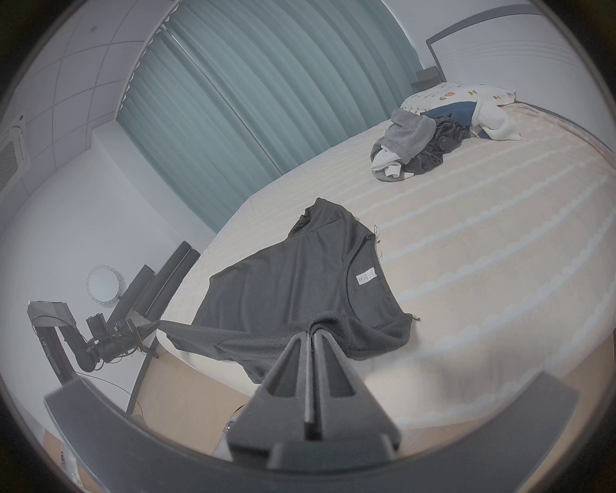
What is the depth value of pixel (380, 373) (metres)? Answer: 0.153 metres.
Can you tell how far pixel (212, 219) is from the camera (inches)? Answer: 94.3 inches.
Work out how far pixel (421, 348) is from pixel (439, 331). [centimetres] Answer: 2.7 centimetres.
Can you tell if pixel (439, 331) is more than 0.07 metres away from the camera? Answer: Yes.
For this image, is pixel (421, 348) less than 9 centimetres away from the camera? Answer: No.
